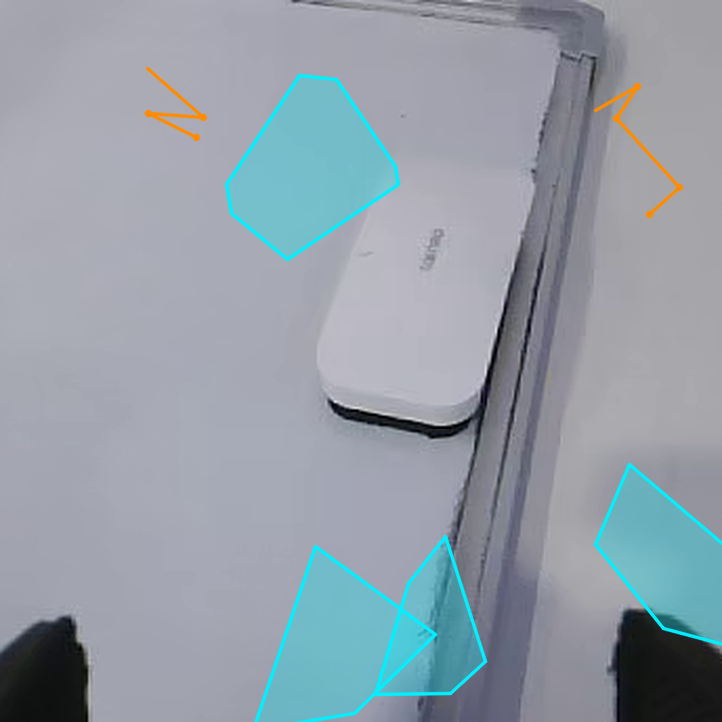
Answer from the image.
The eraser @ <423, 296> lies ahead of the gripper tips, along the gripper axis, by 27.1 centimetres.
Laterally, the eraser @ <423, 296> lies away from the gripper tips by 3.4 centimetres right.
